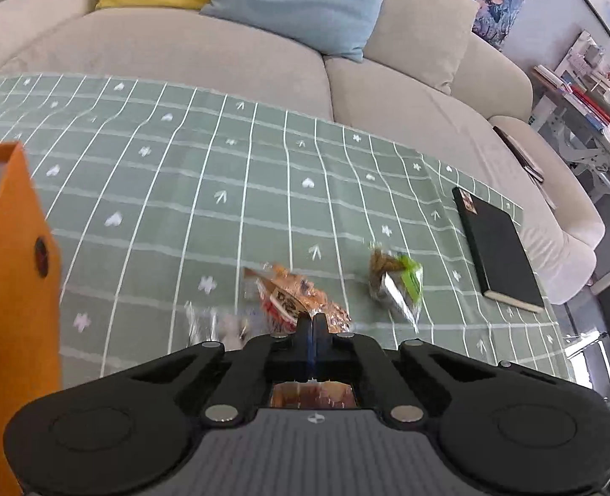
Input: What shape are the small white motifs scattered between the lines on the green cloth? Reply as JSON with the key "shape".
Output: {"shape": "star"}
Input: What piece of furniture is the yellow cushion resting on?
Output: The yellow cushion is resting on the sofa.
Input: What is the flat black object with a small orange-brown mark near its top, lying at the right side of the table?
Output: It is a black notebook.
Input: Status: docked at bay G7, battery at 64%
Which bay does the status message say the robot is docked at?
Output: The robot is docked at bay G7.
Input: Find how much deeper the spot at [245, 12] is than the green checked tablecloth located at [187, 175] in this image.
Output: about 304 mm
Input: Is it the spot at [272, 245] or the black notebook located at [498, 252] that's closer to the camera?
Output: the spot at [272, 245]
